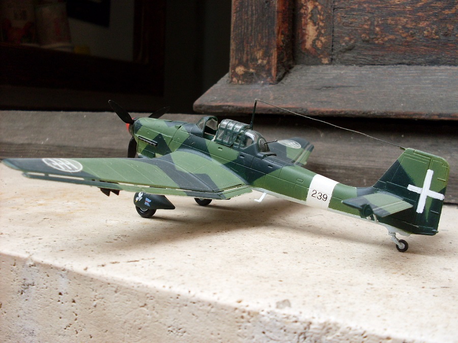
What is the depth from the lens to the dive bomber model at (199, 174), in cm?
20.8
